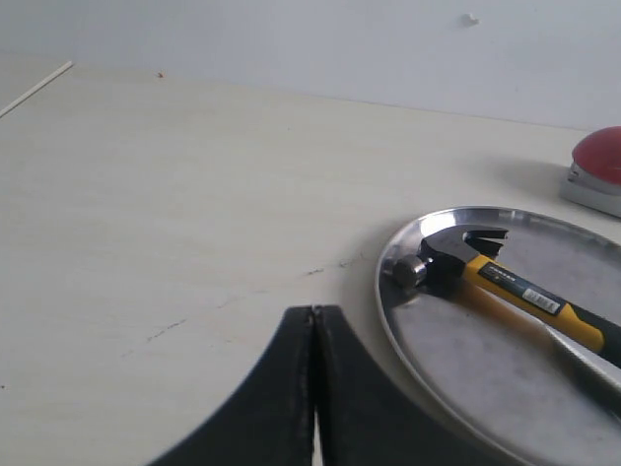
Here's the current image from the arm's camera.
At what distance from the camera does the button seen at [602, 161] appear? 48.9 centimetres.
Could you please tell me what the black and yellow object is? It is a hammer.
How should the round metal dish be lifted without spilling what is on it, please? Keep it level and lift slowly.
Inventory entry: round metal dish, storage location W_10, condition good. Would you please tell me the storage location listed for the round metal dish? The storage location listed is W_10.
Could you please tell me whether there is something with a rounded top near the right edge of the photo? Yes, there is a rounded object near the right edge.
